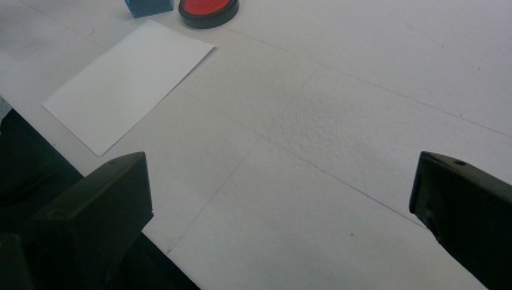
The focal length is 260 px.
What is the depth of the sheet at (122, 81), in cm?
26.5
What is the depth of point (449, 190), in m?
0.074
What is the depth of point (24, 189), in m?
0.237
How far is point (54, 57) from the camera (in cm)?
29.7
